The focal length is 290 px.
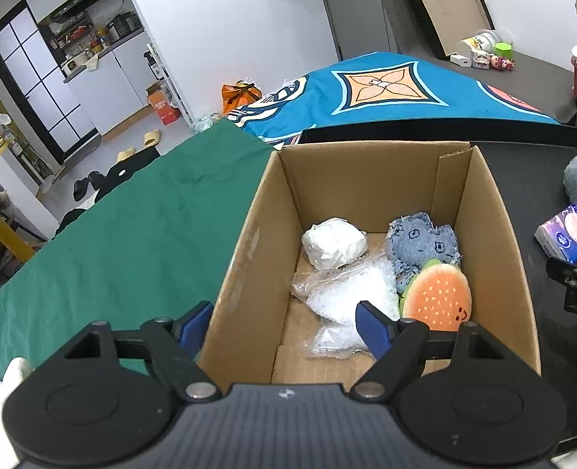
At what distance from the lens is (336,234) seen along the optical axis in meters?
0.22

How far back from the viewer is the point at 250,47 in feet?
4.00

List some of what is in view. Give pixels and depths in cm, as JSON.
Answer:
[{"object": "cardboard box", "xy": [247, 257], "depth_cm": 16.2}]

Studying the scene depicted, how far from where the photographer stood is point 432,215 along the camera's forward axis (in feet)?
0.71

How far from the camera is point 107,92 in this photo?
6.086 feet

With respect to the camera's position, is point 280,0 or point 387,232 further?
point 280,0

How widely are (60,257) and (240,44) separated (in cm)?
126.3

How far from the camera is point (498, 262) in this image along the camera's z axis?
128 mm

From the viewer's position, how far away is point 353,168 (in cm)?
20.6

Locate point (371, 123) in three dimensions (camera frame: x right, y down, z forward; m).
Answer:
(0.100, -0.133, 0.318)

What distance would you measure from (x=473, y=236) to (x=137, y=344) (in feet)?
0.66

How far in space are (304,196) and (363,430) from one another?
204mm

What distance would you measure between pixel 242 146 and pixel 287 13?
123.5 centimetres

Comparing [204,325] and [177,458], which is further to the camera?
[204,325]

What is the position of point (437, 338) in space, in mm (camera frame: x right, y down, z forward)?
(51, 36, 85)

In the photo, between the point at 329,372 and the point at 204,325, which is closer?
the point at 204,325

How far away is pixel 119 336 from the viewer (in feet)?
0.27

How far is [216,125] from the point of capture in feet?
1.71
